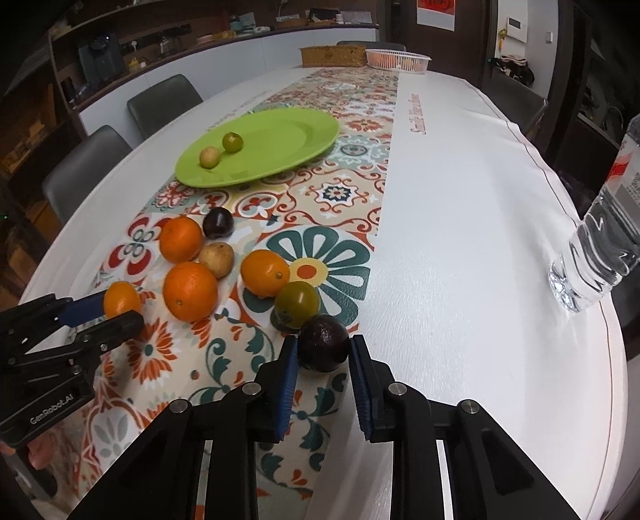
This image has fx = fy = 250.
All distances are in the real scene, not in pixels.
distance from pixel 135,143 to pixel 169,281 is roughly 1.112m
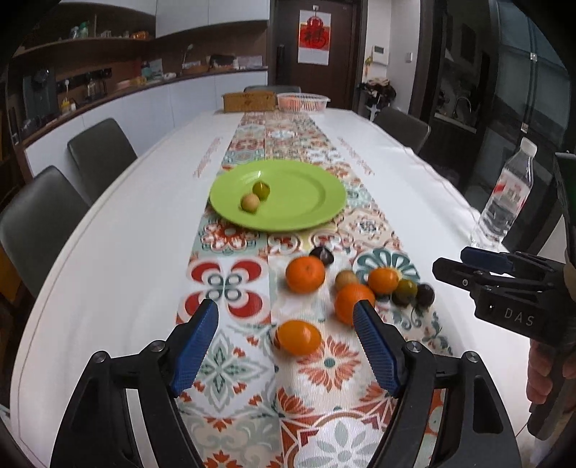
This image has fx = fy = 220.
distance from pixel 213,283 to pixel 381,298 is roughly 0.191m
